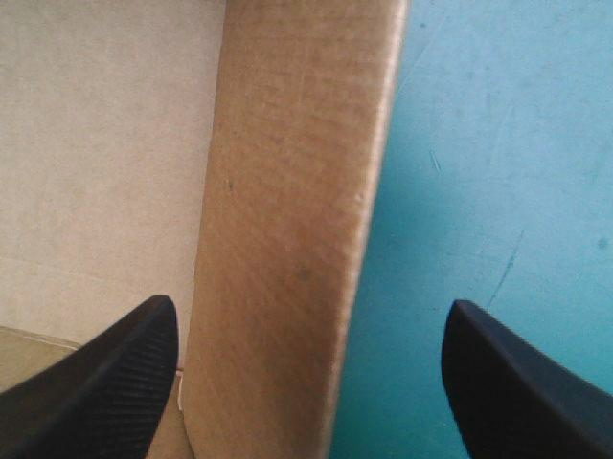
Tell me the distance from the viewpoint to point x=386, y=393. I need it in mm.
220 mm
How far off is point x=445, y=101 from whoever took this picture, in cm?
19.7 cm
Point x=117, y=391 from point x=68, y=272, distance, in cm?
16.2 cm
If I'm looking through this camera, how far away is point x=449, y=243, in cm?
20.5 cm
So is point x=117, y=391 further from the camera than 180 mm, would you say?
No
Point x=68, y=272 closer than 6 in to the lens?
No
